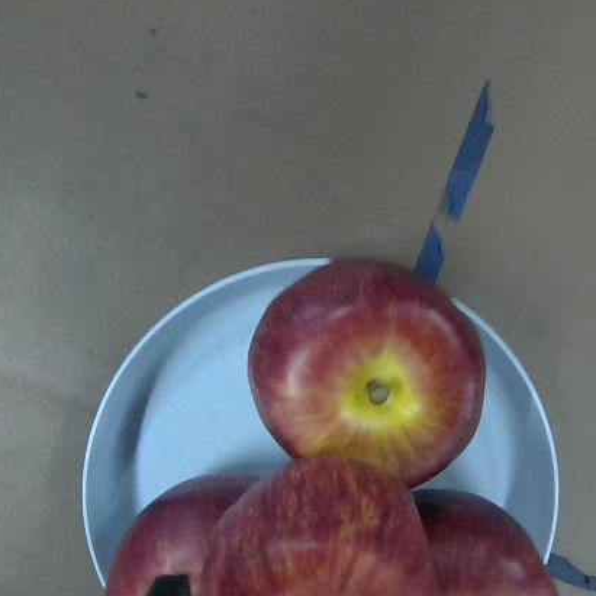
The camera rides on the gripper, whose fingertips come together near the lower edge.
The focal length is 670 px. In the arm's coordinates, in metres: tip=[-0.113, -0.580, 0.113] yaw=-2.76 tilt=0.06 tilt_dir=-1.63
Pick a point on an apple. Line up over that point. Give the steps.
Apple: pixel (319, 574)
Spot straight below the gripper: (393, 586)
Gap right in the image ≈ -0.018 m
Gap up in the image ≈ 0.007 m
Image right, in the arm's axes = (cos(yaw), sin(yaw)) = (cos(-2.76), sin(-2.76)) = (-0.928, -0.372)
Image up, in the arm's axes = (-sin(yaw), cos(yaw)) = (0.372, -0.928)
Move = gap right × image right + gap up × image up = -0.018 × (-0.928, -0.372) + 0.007 × (0.372, -0.928) = (0.019, 0.000) m
Goal = tip + move = (-0.113, -0.580) + (0.019, 0.000) = (-0.094, -0.580) m
Distance to move = √(0.019² + 0.000²) = 0.019 m
Lined up already (within 0.02 m)? 0.019 < 0.02, so yes
